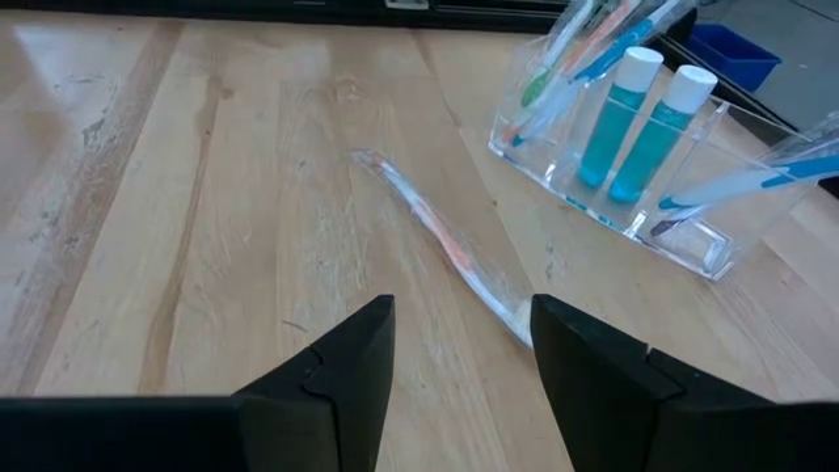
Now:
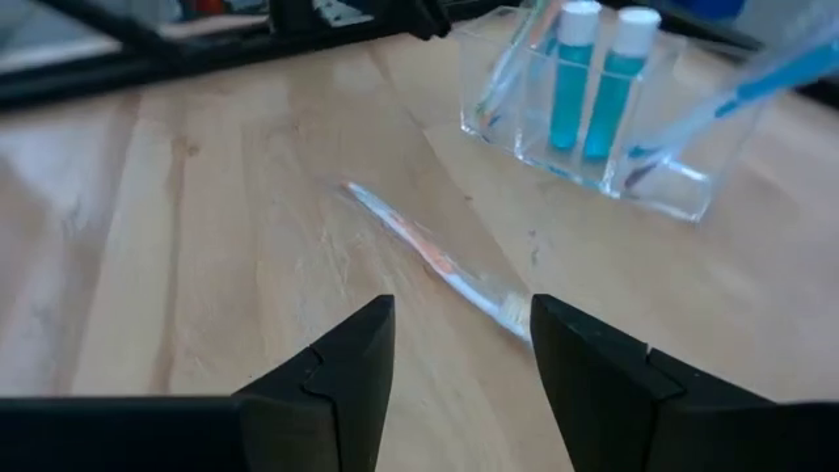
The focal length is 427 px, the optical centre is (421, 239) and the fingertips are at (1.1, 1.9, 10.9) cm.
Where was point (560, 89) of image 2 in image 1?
[602, 127]
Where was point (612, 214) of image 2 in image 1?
[630, 255]
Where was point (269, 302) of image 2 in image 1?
[287, 257]
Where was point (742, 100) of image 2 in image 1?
[793, 178]
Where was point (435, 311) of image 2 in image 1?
[447, 302]
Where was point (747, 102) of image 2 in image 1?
[797, 181]
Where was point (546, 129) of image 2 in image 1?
[577, 160]
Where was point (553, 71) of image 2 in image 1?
[600, 108]
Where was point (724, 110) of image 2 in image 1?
[772, 183]
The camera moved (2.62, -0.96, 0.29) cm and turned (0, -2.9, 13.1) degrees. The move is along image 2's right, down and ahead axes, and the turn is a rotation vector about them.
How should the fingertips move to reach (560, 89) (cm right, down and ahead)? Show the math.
Same point in image 1: (602, 127)
Lens distortion: small
With the camera's turn undone = (602, 127) rotated by (0, 2.9, -13.1) degrees = (597, 83)
Shift in x = 597 − 560 = 37 px
Pixels from centre = 597 − 421 = 176 px
Depth = (focal length × move right − pixels from centre × move ahead) / shift = (427 × 2.62 − 176 × 0.29) / 37 = (1118.74 − 51.04) / 37 = 1067.7 / 37 = 28.9 cm
Right of the camera = (x − centre x) × depth / focal length = (560 − 421) × 28.9 / 427 = 9.4 cm
Down from the camera = (y − centre y) × depth / focal length = (89 − 239) × 28.9 / 427 = -10.2 cm
From the fingertips = (right, down, depth) − fingertips = (9.4, -10.2, 28.9) − (1.1, 1.9, 10.9) = (8.3, -12.1, 18.0) cm
Is that point where the fingertips would close? no
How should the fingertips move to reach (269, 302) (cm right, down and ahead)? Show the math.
Same point in image 1: (287, 257)
Lens distortion: small
With the camera's turn undone = (287, 257) rotated by (0, 2.9, -13.1) degrees = (318, 284)
Shift in x = 318 − 269 = 49 px
Pixels from centre = 318 − 421 = -103 px
Depth = (focal length × move right − pixels from centre × move ahead) / shift = (427 × 2.62 − (-103) × 0.29) / 49 = (1118.74 − (-29.87)) / 49 = 1148.61 / 49 = 23.4 cm
Right of the camera = (x − centre x) × depth / focal length = (269 − 421) × 23.4 / 427 = -8.3 cm
Down from the camera = (y − centre y) × depth / focal length = (302 − 239) × 23.4 / 427 = 3.5 cm
From the fingertips = (right, down, depth) − fingertips = (-8.3, 3.5, 23.4) − (1.1, 1.9, 10.9) = (-9.4, 1.6, 12.5) cm
Is that point where the fingertips would close? no
